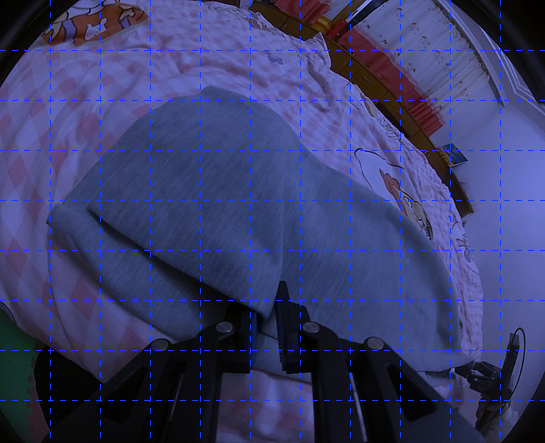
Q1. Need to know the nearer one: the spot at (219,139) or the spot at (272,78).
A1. the spot at (219,139)

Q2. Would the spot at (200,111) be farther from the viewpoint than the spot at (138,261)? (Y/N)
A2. Y

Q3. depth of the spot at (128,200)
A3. 8.5 cm

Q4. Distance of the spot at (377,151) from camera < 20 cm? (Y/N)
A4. N

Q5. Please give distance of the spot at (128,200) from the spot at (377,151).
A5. 48.6 cm

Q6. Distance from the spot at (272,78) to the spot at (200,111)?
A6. 26.0 cm

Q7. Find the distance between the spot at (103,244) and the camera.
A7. 7.8 cm

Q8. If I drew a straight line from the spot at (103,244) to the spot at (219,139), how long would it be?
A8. 8.5 cm

